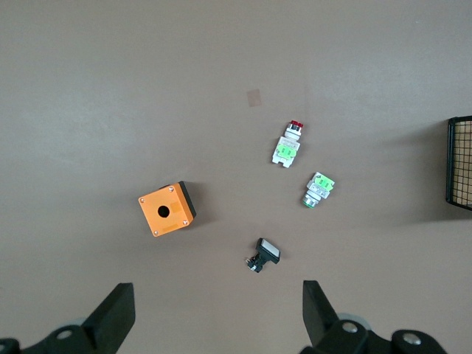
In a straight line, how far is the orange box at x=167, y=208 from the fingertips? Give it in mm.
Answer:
374 mm
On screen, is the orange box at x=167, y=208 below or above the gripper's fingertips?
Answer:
above
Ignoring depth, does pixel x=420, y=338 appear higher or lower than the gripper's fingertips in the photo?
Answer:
lower
